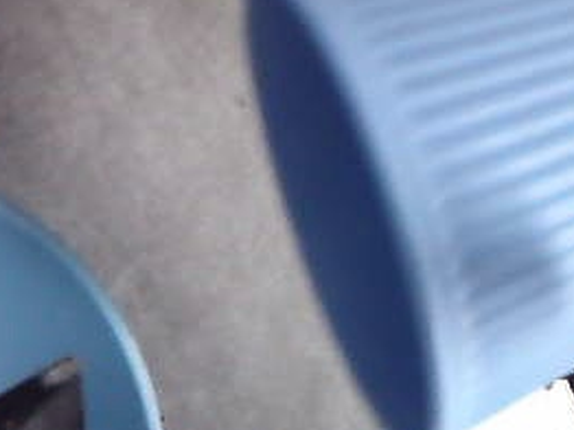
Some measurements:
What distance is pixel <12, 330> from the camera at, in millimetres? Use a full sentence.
The estimated depth of pixel <12, 330> from the camera is 197 mm.
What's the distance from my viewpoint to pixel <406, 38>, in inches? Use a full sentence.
The depth of pixel <406, 38> is 4.6 in.
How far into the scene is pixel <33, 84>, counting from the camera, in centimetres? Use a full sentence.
Along the camera's viewing axis, pixel <33, 84> is 26.4 cm out.
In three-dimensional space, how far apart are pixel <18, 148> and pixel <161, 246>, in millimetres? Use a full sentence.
Measured point to point, pixel <18, 148> and pixel <161, 246> are 54 mm apart.
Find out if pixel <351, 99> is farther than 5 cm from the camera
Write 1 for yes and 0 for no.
1
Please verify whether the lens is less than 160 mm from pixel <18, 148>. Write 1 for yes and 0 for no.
0
